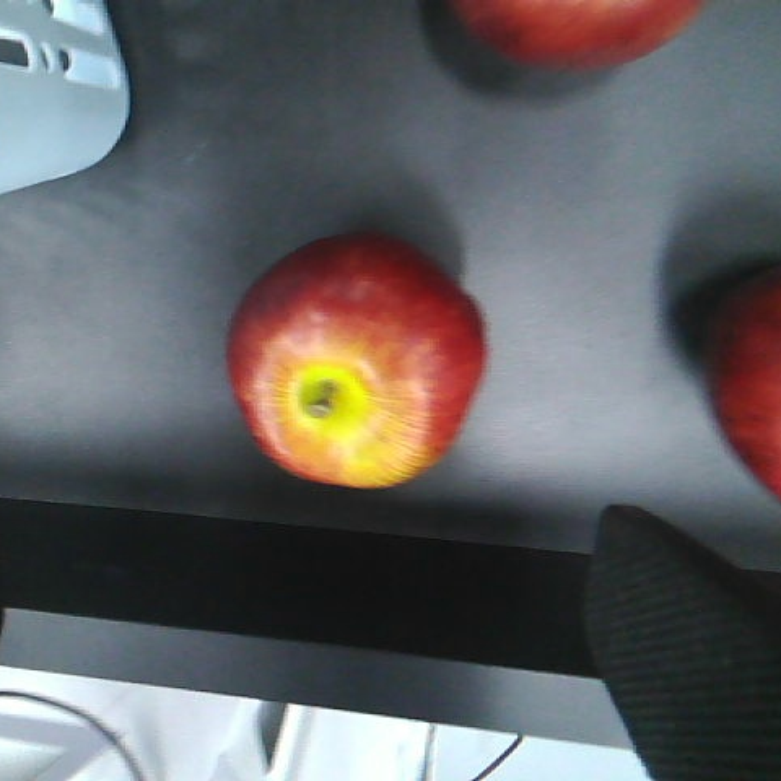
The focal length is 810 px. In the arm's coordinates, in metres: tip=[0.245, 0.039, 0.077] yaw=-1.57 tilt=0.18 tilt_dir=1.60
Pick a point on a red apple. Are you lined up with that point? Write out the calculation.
Red apple: pixel (357, 345)
Going straight down, the gripper lands at: (359, 354)
Gap right in the image ≈ -0.001 m
Gap up in the image ≈ 0.002 m
Image right, in the arm's axes = (cos(yaw), sin(yaw)) = (cos(-1.57), sin(-1.57)) = (0.001, -1.000)
Image up, in the arm's axes = (-sin(yaw), cos(yaw)) = (1.000, 0.001)
Move = gap right × image right + gap up × image up = -0.001 × (0.001, -1.000) + 0.002 × (1.000, 0.001) = (0.002, 0.001) m
Goal = tip + move = (0.245, 0.039) + (0.002, 0.001) = (0.247, 0.040) m
Length of the move = √(0.002² + 0.001²) = 0.002 m
Lined up (within 0.02 m)? 0.002 < 0.02, so yes
